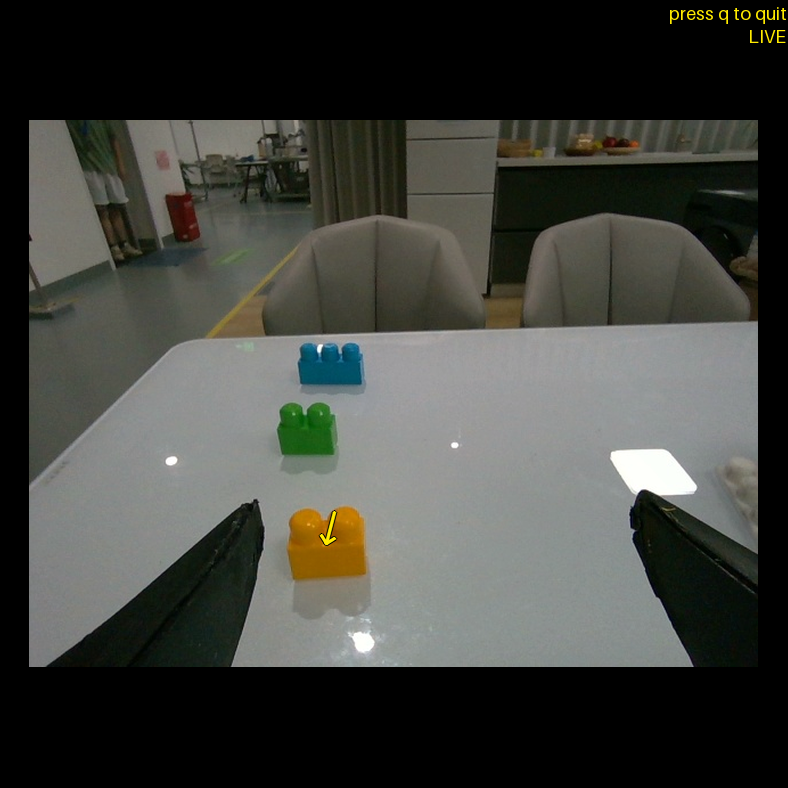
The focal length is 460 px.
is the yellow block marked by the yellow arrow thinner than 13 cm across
Yes

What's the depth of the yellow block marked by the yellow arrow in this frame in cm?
37.4 cm

